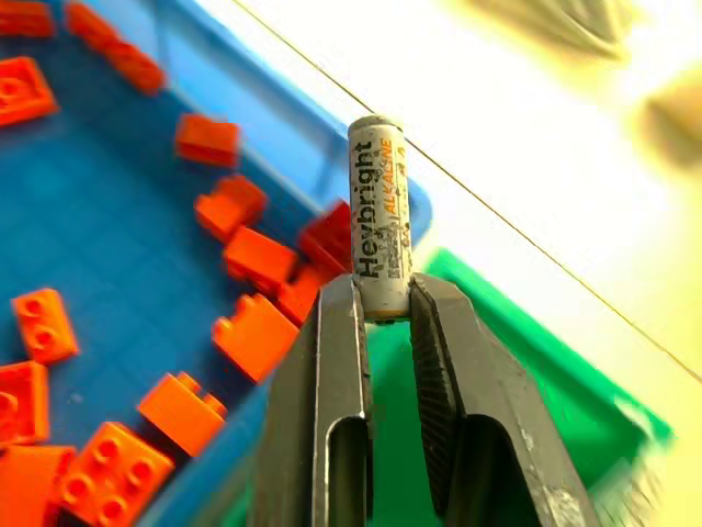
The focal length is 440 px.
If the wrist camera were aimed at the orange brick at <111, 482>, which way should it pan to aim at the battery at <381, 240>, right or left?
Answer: right
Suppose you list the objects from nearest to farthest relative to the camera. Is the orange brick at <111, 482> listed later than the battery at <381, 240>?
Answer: yes
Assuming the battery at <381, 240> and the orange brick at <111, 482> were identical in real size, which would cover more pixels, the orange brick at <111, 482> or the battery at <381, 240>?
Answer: the battery
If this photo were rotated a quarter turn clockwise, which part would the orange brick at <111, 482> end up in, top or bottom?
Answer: top
